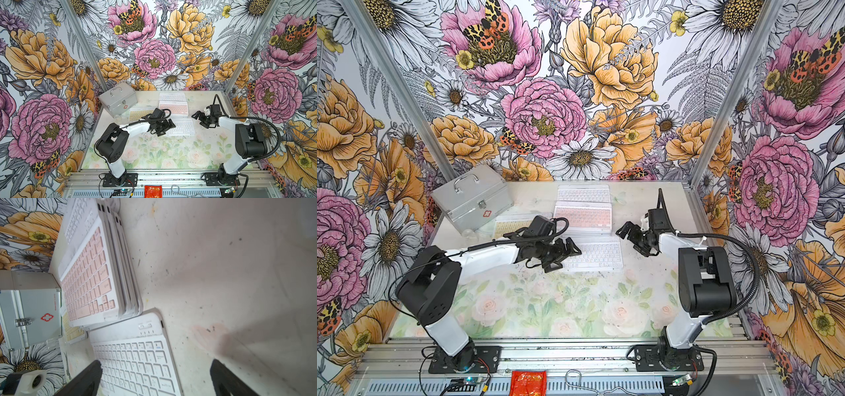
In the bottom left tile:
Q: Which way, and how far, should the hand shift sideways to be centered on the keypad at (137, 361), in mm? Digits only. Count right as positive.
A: -32
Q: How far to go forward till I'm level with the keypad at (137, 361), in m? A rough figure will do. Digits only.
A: 0.06
